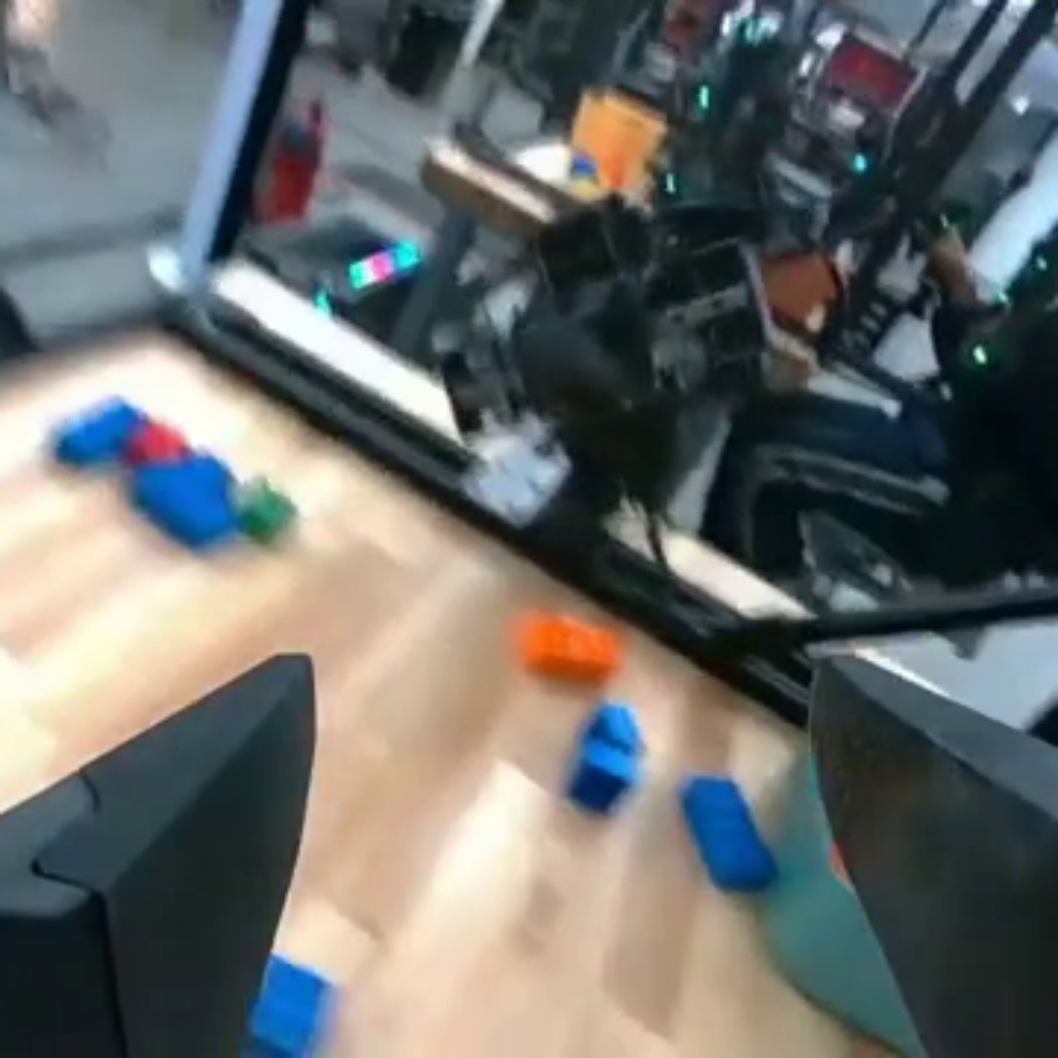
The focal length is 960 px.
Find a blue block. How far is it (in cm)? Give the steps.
Position in the image: (736, 856)
Edges: (696, 776), (752, 889)
Size in the image = sqrt((752 - 696)^2 + (889 - 776)^2) = 126 px
Real size ≈ 7.0 cm
Distance = focal length * real size / size in the image = 960 * 7.0 / 126 = 53.3 cm
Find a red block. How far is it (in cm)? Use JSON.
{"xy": [157, 445], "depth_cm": 60.4}
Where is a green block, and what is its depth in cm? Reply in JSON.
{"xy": [265, 512], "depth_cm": 59.4}
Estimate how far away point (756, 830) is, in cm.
55.8
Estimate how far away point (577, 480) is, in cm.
70.1
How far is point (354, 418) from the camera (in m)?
0.744
